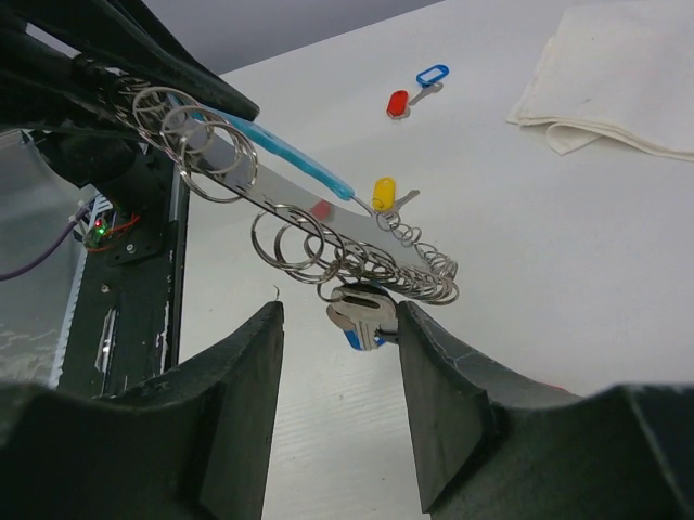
camera range to pixel (555,114) ... 44 cm
front-most of pixel (242,77), pixel (672,193) ... pixel (672,193)
depth to pixel (490,35) ... 57 cm
